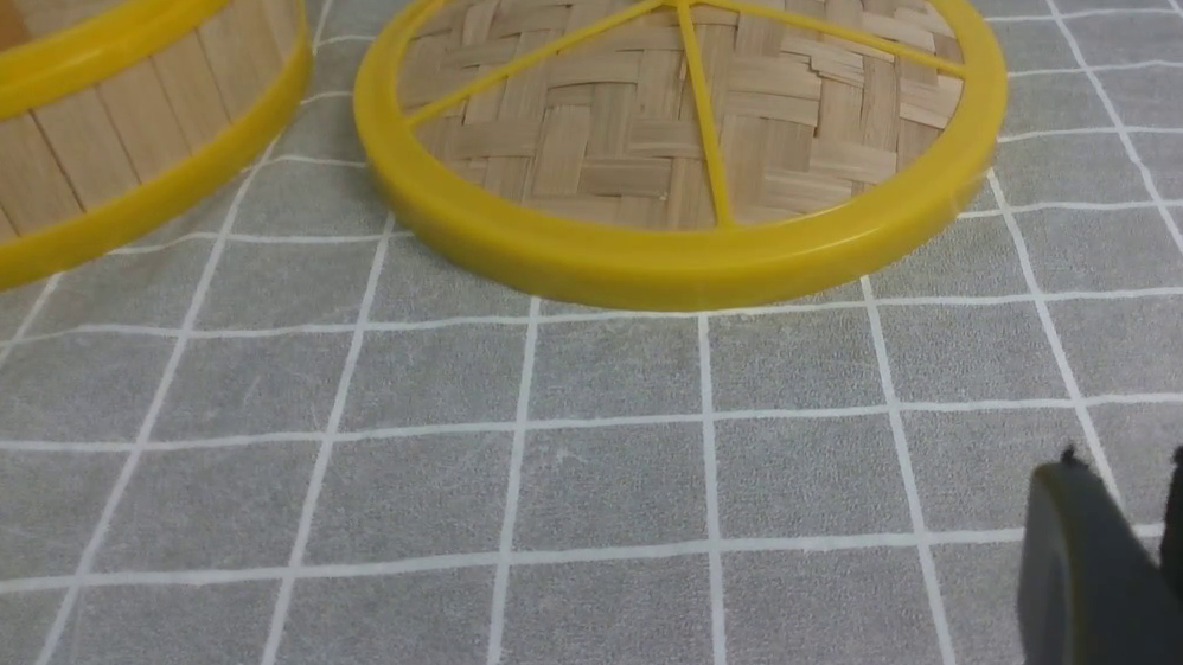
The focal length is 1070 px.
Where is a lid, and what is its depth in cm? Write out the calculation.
Location: (677, 110)
Opposite edges: (355, 114), (1004, 114)
Span in pixels = 1004 − 355 = 649 px
Real span ≈ 21.4 cm
Distance = focal length × real span ÷ span in pixels = 1070 × 21.4 ÷ 649 = 35.3 cm
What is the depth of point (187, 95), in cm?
33.8
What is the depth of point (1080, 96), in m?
0.388
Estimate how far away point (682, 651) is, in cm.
23.5
